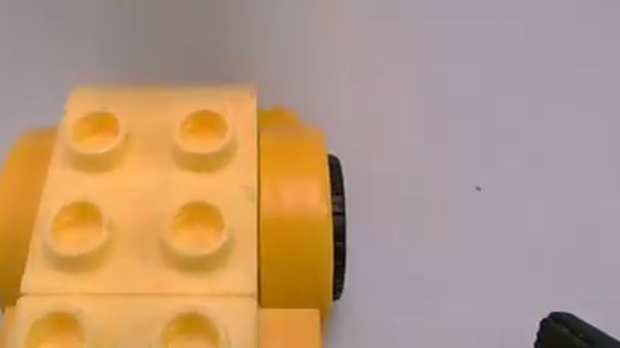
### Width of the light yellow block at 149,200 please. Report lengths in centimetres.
I'd put it at 3.2 centimetres.

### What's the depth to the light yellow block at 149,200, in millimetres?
Around 91 millimetres.

